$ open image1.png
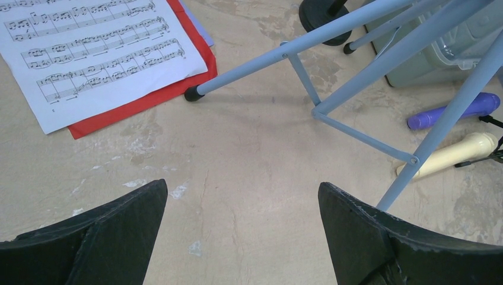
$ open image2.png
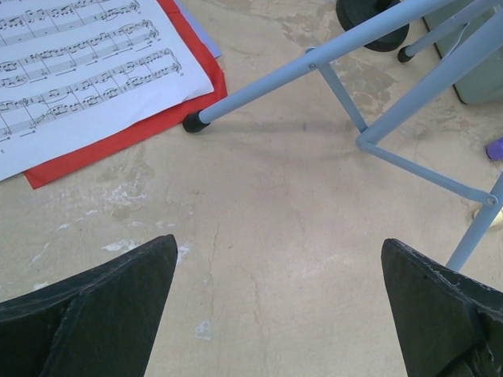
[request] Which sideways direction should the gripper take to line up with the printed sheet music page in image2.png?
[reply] left
